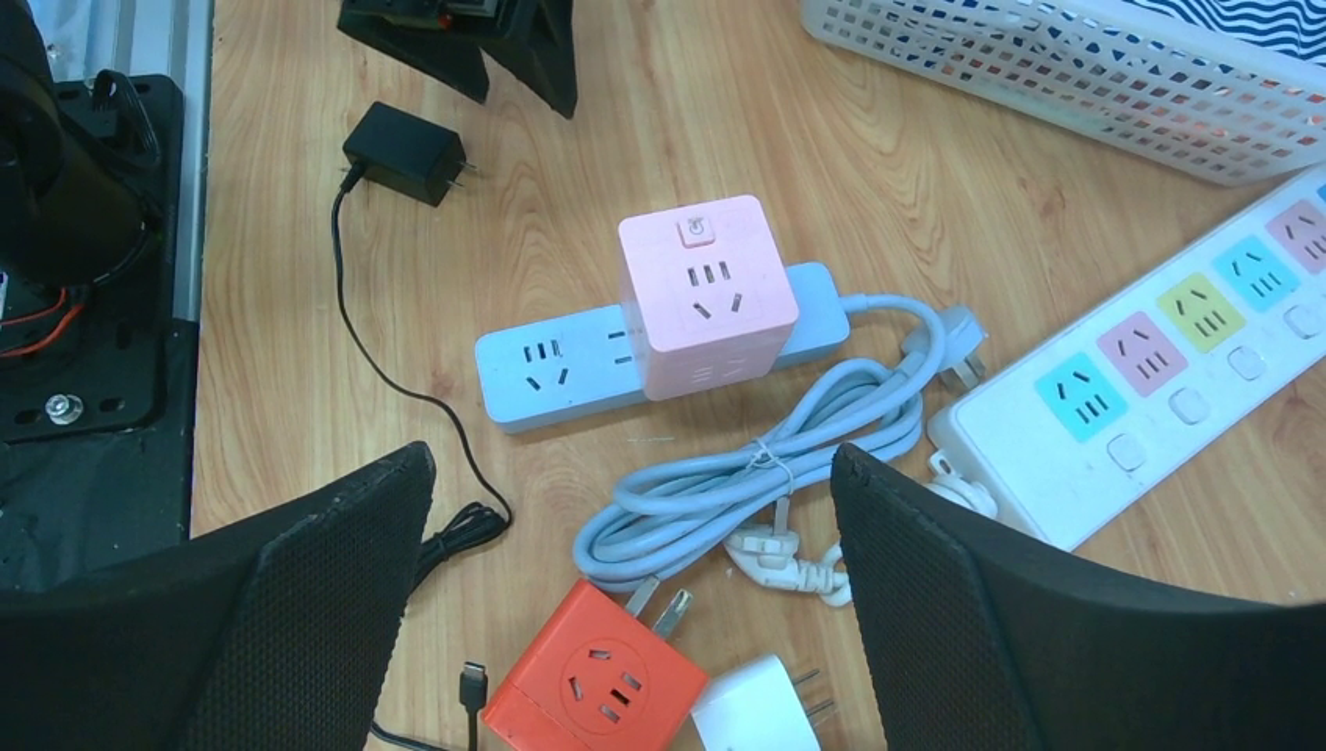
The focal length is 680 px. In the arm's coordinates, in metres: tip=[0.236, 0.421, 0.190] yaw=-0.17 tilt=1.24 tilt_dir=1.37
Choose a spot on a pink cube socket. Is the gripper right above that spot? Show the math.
Pink cube socket: pixel (706, 288)
Where the gripper would land: (614, 539)
Gap right in the picture ≈ 0.032 m
Gap up in the picture ≈ 0.088 m
Picture right, in the arm's axes = (cos(yaw), sin(yaw)) = (cos(-0.17), sin(-0.17)) = (0.986, -0.169)
Picture up, in the arm's axes = (-sin(yaw), cos(yaw)) = (0.169, 0.986)
Move = gap right * picture right + gap up * picture up = 0.032 * (0.986, -0.169) + 0.088 * (0.169, 0.986) = (0.046, 0.081) m
New position = tip + move = (0.236, 0.421) + (0.046, 0.081) = (0.282, 0.502) m
Length of the move = sqrt(0.046^2 + 0.081^2) = 0.093 m
Lined up (within 0.02 m)? 0.093 >= 0.02, so no
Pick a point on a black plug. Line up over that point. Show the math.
Black plug: pixel (407, 155)
Where the gripper would land: (614, 539)
Gap right in the picture ≈ -0.110 m
Gap up in the picture ≈ 0.191 m
Picture right, in the arm's axes = (cos(yaw), sin(yaw)) = (cos(-0.17), sin(-0.17)) = (0.986, -0.169)
Picture up, in the arm's axes = (-sin(yaw), cos(yaw)) = (0.169, 0.986)
Move = gap right * picture right + gap up * picture up = -0.110 * (0.986, -0.169) + 0.191 * (0.169, 0.986) = (-0.076, 0.207) m
New position = tip + move = (0.236, 0.421) + (-0.076, 0.207) = (0.160, 0.628) m
Length of the move = sqrt((-0.076)^2 + 0.207^2) = 0.221 m
Lined up before moving (within 0.02 m)? 0.221 >= 0.02, so no
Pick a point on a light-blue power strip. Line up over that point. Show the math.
Light-blue power strip: pixel (559, 374)
Where the gripper would land: (614, 539)
Gap right in the picture ≈ -0.027 m
Gap up in the picture ≈ 0.075 m
Picture right, in the arm's axes = (cos(yaw), sin(yaw)) = (cos(-0.17), sin(-0.17)) = (0.986, -0.169)
Picture up, in the arm's axes = (-sin(yaw), cos(yaw)) = (0.169, 0.986)
Move = gap right * picture right + gap up * picture up = -0.027 * (0.986, -0.169) + 0.075 * (0.169, 0.986) = (-0.014, 0.079) m
New position = tip + move = (0.236, 0.421) + (-0.014, 0.079) = (0.222, 0.500) m
Length of the move = sqrt((-0.014)^2 + 0.079^2) = 0.080 m
Lined up before moving (within 0.02 m)? 0.080 >= 0.02, so no
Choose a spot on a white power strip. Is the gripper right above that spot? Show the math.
White power strip: pixel (1103, 410)
Where the gripper would land: (614, 539)
Gap right in the picture ≈ 0.225 m
Gap up in the picture ≈ 0.061 m
Picture right, in the arm's axes = (cos(yaw), sin(yaw)) = (cos(-0.17), sin(-0.17)) = (0.986, -0.169)
Picture up, in the arm's axes = (-sin(yaw), cos(yaw)) = (0.169, 0.986)
Move = gap right * picture right + gap up * picture up = 0.225 * (0.986, -0.169) + 0.061 * (0.169, 0.986) = (0.232, 0.022) m
New position = tip + move = (0.236, 0.421) + (0.232, 0.022) = (0.468, 0.443) m
Length of the move = sqrt(0.232^2 + 0.022^2) = 0.233 m
Lined up (within 0.02 m)? 0.233 >= 0.02, so no
